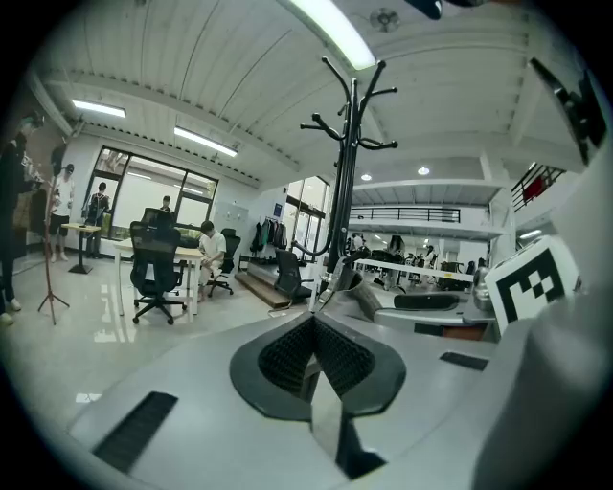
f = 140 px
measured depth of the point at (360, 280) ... 0.3m
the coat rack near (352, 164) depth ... 0.4m
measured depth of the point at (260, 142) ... 2.3m
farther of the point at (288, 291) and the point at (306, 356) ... the point at (288, 291)
